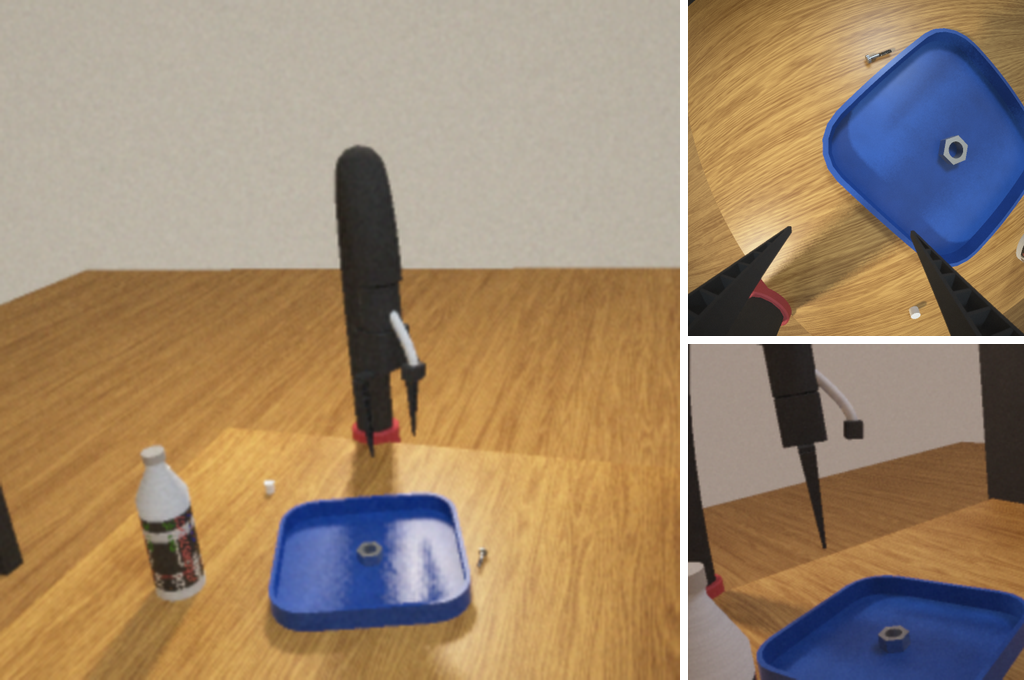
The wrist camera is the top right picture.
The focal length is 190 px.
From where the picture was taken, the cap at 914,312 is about 0.240 meters away.
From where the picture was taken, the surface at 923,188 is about 0.232 meters away.
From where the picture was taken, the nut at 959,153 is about 0.219 meters away.
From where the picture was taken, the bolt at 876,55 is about 0.212 meters away.
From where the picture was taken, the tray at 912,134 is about 0.226 meters away.
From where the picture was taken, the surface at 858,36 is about 0.218 meters away.
